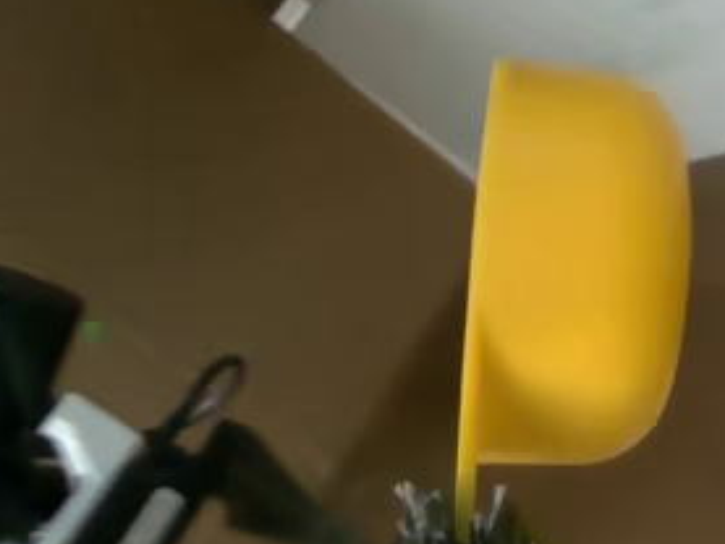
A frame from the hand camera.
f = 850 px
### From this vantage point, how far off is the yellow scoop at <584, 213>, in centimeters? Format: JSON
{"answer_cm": 10.1}

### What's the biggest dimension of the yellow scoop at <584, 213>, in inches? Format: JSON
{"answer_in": 1.9}

